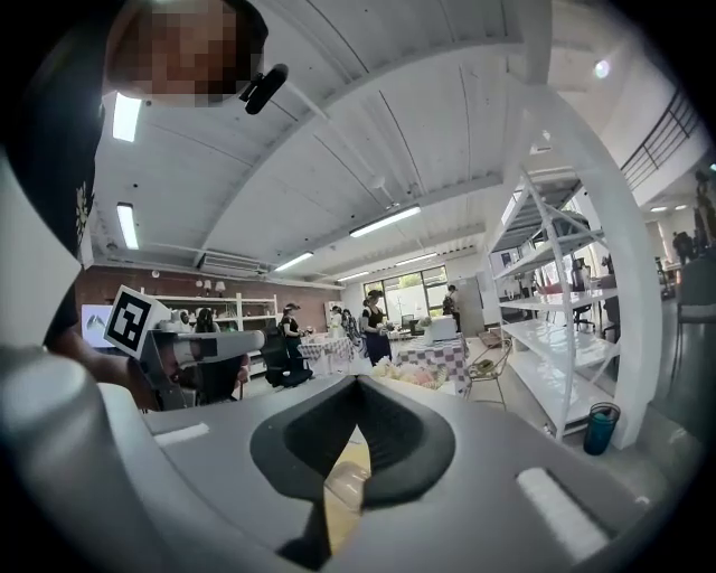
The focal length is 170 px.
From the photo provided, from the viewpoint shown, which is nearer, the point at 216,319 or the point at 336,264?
the point at 216,319

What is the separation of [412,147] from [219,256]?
13.087 ft

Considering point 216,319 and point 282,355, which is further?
point 216,319

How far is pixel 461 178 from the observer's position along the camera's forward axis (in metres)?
2.018

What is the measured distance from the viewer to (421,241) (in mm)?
4182

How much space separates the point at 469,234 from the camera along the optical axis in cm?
360.5

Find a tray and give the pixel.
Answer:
(347, 486)

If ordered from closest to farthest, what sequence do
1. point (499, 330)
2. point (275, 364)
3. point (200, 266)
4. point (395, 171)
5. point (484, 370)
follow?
point (484, 370), point (395, 171), point (275, 364), point (200, 266), point (499, 330)

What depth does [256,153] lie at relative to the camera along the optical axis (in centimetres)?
130.1

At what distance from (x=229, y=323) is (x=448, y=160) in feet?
16.264

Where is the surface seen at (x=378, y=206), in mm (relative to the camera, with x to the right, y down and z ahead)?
(358, -1426, 2638)

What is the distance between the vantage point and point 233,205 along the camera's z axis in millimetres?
1681

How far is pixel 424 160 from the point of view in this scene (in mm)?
1716

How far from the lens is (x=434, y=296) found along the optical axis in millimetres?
4670

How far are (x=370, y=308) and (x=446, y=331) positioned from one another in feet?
3.816

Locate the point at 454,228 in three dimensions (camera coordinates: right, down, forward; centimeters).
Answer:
(241.8, -155.3, 370.2)

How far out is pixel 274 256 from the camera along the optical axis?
3.927 meters

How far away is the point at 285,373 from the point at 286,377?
0.505 feet
